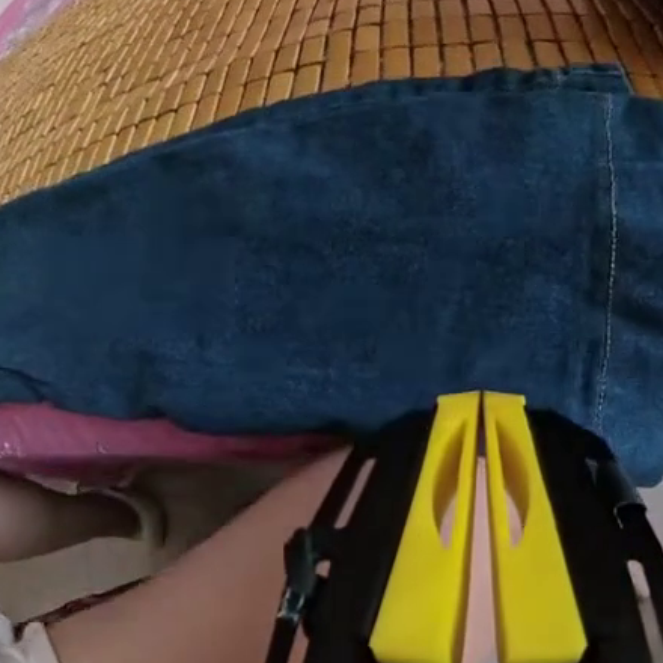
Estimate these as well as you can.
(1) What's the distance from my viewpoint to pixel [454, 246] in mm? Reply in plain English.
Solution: It's about 228 mm away.
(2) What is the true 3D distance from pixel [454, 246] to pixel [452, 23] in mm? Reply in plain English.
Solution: It comes to 243 mm.
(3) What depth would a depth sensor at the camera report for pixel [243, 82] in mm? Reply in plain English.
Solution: Estimated at 364 mm.
